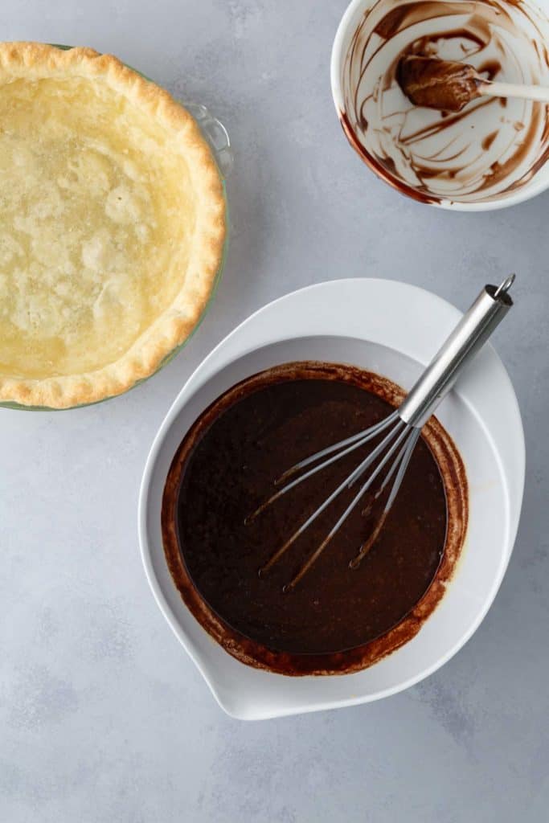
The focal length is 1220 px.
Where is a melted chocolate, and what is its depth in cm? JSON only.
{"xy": [241, 546], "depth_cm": 81.5}
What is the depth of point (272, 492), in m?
0.814
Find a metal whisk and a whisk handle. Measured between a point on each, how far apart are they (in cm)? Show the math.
Metal whisk: at (392, 430), depth ≈ 80.4 cm
Whisk handle: at (456, 353), depth ≈ 72.0 cm
Offset across the image ≈ 5.5 cm
Depth offset = 80.4 − 72.0 = 8.4 cm
Distance = √(offset across the image² + depth offset²) = √(5.5² + 8.4²) = 10.0 cm
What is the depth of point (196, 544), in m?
0.815
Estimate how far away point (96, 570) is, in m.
0.856
